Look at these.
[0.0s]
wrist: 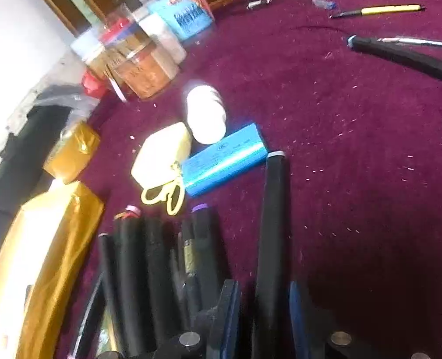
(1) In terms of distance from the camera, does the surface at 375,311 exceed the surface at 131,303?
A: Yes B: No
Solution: B
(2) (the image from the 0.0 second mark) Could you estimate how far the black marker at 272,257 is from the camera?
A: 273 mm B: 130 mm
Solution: B
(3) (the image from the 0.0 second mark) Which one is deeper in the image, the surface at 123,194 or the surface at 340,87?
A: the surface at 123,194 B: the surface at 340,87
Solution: A
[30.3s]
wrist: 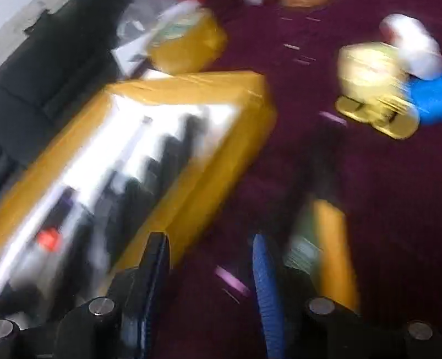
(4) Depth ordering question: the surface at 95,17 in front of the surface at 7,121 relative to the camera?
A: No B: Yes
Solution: A
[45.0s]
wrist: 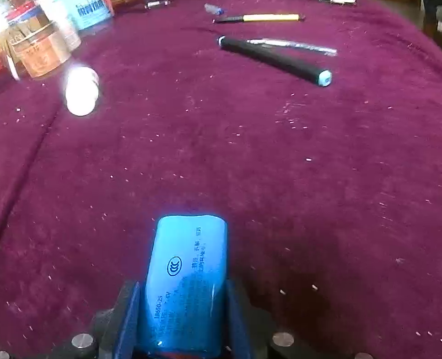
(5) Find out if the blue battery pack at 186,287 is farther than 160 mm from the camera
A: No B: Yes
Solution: A
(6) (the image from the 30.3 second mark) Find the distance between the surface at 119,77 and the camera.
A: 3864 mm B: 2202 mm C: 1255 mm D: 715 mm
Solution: C
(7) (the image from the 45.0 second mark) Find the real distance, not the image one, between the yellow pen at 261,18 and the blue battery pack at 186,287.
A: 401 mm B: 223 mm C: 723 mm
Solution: A
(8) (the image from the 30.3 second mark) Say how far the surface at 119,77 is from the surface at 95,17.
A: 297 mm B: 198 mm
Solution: A
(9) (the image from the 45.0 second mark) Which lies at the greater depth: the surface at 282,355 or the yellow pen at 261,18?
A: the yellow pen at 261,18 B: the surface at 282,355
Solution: A
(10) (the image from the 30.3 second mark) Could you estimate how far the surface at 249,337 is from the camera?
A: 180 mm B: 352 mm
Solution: A
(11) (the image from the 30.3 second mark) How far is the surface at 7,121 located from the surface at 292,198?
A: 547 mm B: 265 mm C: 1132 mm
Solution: C
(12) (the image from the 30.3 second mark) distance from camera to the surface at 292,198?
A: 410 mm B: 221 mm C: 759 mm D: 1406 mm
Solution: B
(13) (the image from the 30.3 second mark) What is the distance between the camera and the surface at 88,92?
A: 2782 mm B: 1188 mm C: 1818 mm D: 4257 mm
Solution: B
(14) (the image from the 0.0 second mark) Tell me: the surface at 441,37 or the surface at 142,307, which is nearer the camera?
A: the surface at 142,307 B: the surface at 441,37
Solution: A
